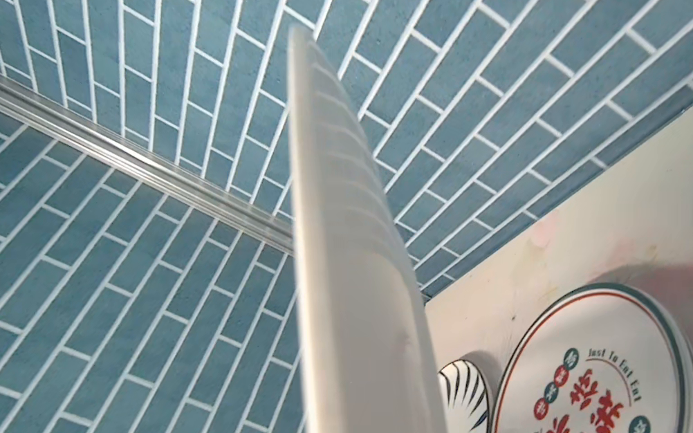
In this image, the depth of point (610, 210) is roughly 44.2 cm.
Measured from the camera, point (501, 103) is 50.6 cm away.
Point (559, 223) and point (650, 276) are 16.9 cm apart.
